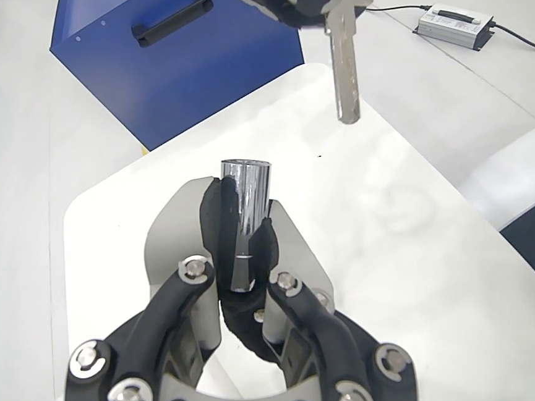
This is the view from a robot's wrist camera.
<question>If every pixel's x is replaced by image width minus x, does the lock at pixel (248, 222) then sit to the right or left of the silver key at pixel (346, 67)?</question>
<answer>Right</answer>
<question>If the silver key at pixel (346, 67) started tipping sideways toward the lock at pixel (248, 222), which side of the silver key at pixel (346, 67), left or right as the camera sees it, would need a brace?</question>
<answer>Left</answer>
